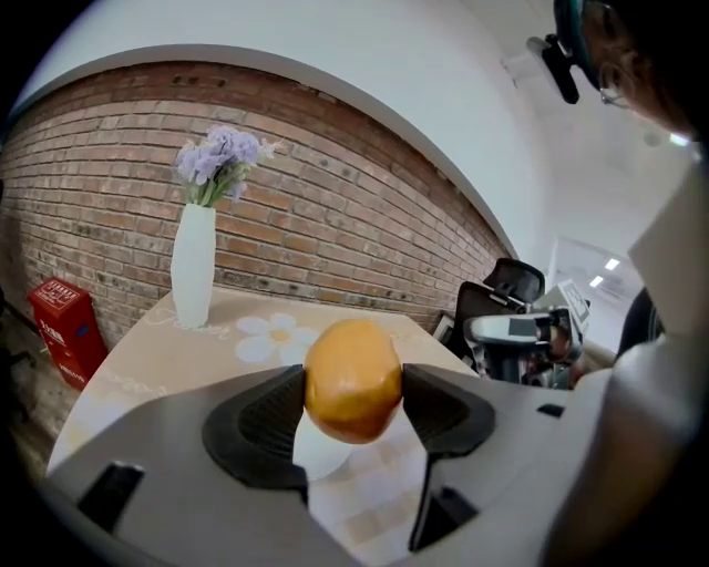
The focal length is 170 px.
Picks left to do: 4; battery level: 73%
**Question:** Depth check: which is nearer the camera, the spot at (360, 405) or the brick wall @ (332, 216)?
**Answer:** Pretty sure it's the spot at (360, 405).

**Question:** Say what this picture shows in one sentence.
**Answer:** A fisheye view of a gripper holding a rounded orange object over a decorated table, with a vase of flowers and a brick wall behind.

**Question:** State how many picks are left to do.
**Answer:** 4 picks

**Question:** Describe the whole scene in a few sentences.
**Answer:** A gripper with black fingers holds a rounded orange object above a table with a flower-patterned cover. A white vase of pale purple flowers stands on the table in front of a brick wall, with a red box on the floor to the left. On the right are black chairs, some equipment and part of a person wearing glasses and a cap.

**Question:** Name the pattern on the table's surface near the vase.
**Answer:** A white flower with petals

